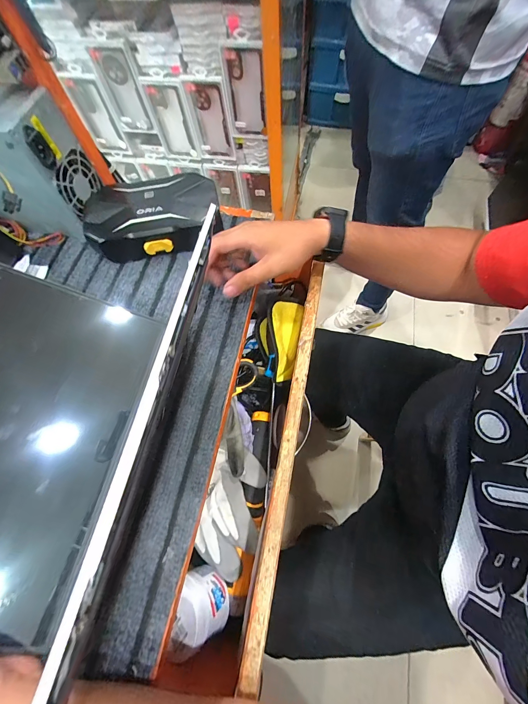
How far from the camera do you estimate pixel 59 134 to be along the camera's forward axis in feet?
1.250

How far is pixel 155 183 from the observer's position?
1.402 ft

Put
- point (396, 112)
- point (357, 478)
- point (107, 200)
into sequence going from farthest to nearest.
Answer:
point (357, 478)
point (396, 112)
point (107, 200)

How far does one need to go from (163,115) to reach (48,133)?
0.575m

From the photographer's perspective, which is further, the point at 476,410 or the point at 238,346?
the point at 238,346

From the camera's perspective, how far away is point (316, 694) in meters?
0.785

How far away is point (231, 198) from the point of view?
100.2 centimetres

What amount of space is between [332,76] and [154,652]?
2.321 metres

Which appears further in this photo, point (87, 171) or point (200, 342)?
point (87, 171)

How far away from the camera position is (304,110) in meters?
1.778

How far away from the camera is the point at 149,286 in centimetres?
41.8

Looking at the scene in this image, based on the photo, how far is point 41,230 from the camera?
46.4cm

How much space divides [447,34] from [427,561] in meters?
0.744

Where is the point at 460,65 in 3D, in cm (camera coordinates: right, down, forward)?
(30.1, -43.7, 44.3)

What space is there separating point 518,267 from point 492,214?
5.209 ft

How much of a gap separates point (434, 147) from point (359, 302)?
0.587 metres

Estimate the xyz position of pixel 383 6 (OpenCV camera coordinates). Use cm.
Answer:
(18.3, -52.6, 44.8)

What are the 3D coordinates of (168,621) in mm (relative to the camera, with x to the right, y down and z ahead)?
(-87, 248, 268)

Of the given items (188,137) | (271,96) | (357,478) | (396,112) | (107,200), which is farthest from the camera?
(357,478)

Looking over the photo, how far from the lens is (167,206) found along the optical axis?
0.408 metres

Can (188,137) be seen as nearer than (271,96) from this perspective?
No

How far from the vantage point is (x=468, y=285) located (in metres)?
0.376

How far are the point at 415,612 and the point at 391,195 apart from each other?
2.571 ft
